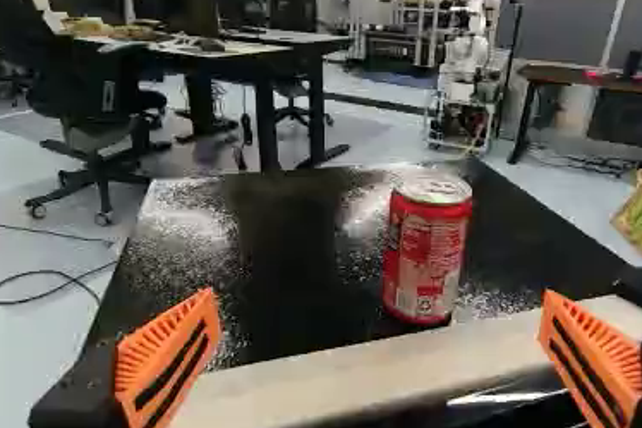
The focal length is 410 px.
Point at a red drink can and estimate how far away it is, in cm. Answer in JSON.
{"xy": [424, 251], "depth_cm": 27.8}
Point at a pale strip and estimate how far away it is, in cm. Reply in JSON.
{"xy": [378, 387], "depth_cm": 26.2}
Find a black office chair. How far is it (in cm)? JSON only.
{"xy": [69, 100], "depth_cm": 173.6}
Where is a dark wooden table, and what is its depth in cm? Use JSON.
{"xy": [594, 81], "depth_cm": 266.4}
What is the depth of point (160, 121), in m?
3.247
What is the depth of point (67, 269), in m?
1.594
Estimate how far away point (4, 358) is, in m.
1.192
